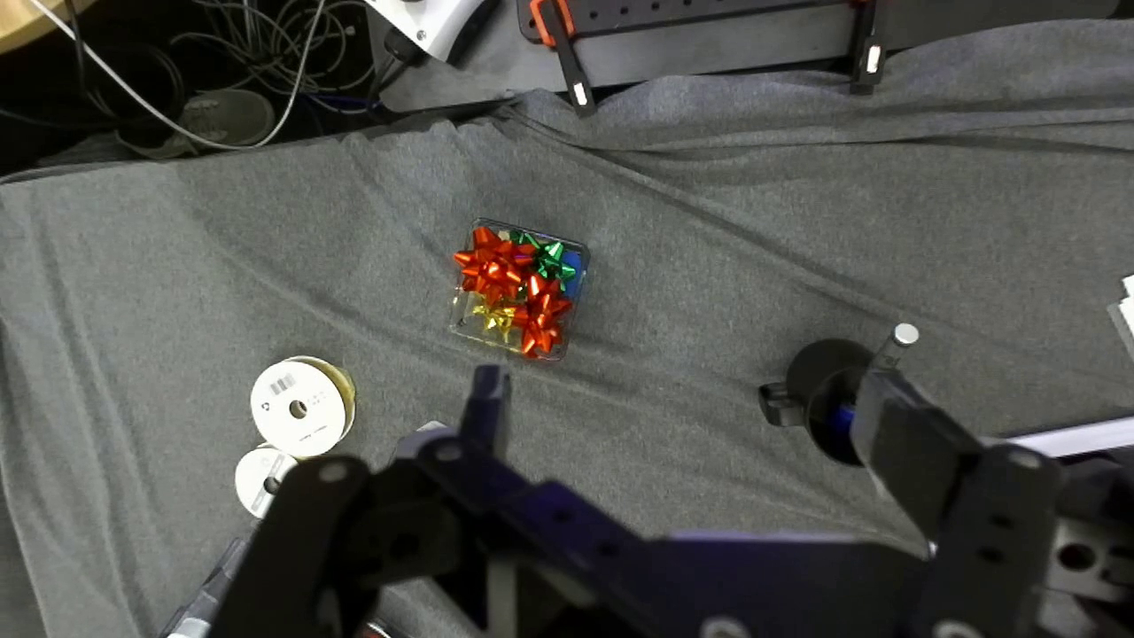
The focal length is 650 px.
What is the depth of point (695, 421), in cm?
62.8
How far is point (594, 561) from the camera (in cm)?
8.2
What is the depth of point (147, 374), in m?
0.72
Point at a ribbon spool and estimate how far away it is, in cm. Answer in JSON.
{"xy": [301, 391], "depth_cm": 67.7}
